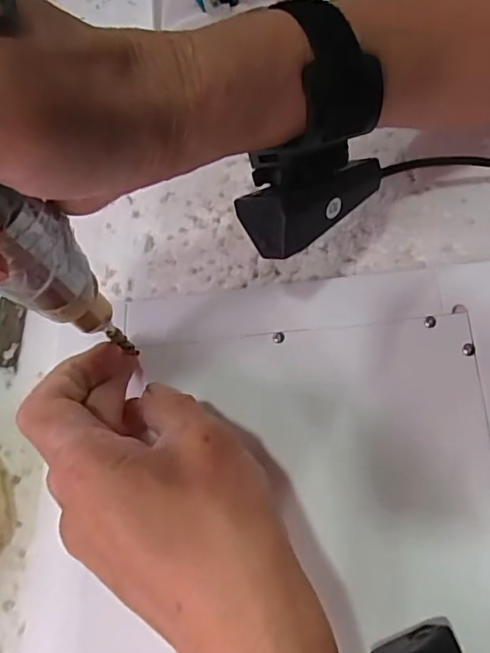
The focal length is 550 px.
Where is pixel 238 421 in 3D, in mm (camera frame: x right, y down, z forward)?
(0, 46, 291)

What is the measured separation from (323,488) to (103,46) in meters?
0.211

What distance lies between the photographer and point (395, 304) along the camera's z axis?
0.940 ft

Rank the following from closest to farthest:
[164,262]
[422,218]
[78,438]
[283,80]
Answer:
[283,80] → [78,438] → [422,218] → [164,262]

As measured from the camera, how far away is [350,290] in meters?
0.296

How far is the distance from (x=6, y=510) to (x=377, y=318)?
0.221m

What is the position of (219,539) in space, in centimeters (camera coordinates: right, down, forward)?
(-0.7, 7.3, 20.3)

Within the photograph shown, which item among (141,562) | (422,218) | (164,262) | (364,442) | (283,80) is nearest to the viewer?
(283,80)

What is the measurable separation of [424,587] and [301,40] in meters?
0.232

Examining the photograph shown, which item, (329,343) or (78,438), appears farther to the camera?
(329,343)

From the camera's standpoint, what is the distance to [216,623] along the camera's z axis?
0.632ft

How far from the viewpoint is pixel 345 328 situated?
0.952 feet

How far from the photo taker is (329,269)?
1.039 ft

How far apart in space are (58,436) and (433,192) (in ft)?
0.779

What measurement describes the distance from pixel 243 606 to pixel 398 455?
0.359ft

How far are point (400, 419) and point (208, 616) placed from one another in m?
0.127

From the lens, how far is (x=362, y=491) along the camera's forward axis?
0.872 feet

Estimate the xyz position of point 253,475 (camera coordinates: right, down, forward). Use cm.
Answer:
(0.6, 5.6, 22.2)

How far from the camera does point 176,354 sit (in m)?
0.312

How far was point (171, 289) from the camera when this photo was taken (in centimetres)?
34.0

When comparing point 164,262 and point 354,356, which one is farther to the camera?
point 164,262

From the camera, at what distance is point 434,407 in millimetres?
268

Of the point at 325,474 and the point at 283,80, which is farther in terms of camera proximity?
the point at 325,474
